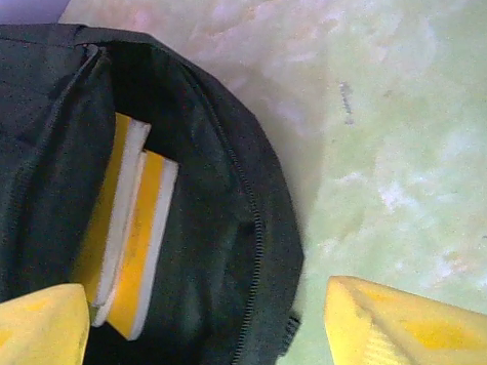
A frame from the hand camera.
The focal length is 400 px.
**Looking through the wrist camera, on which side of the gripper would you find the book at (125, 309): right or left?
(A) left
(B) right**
(A) left

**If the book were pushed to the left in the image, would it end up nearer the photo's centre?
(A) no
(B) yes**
(A) no

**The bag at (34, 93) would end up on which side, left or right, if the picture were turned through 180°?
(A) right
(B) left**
(A) right

